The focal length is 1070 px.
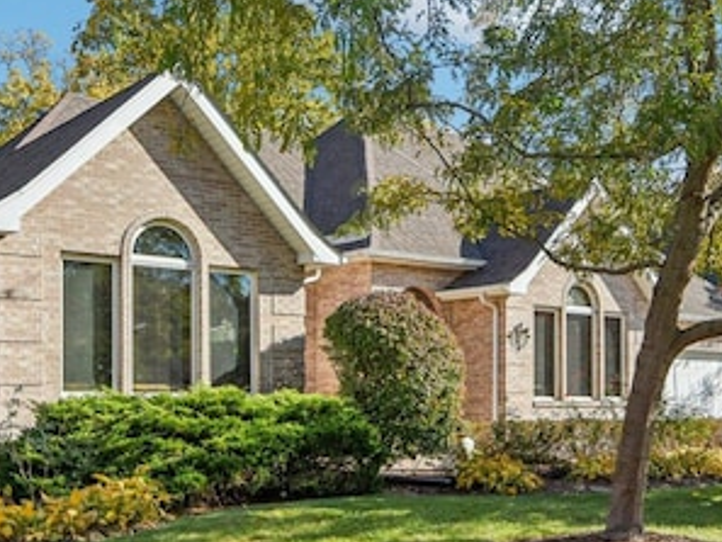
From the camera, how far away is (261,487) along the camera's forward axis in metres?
12.8

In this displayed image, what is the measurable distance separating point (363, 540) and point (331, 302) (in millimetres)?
9839

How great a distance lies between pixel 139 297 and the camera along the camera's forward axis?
1413 centimetres

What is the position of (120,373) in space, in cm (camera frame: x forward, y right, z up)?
(1376, -301, -127)

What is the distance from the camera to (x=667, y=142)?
6541mm

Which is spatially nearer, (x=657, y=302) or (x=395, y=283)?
(x=657, y=302)

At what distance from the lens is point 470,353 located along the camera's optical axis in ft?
66.0

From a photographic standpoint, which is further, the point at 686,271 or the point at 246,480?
the point at 246,480

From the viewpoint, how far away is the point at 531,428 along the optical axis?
1676 cm

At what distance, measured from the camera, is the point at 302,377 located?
50.2 ft

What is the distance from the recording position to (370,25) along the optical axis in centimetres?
691

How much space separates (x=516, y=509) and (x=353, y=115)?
5305 millimetres

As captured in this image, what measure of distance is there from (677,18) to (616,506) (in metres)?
3.86

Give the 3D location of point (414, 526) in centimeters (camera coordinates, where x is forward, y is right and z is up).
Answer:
(1023, 51, -240)

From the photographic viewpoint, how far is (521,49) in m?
7.87

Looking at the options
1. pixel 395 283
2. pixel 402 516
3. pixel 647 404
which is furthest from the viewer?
pixel 395 283

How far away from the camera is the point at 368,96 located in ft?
26.5

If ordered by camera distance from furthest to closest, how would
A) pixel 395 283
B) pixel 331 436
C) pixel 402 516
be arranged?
pixel 395 283
pixel 331 436
pixel 402 516

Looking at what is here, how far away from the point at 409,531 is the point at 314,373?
9404mm

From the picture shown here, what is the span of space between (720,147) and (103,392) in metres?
8.52

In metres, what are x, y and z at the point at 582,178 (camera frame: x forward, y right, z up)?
(8.81, 1.84, 0.77)

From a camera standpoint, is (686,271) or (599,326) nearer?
(686,271)

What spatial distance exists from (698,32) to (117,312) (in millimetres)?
8827
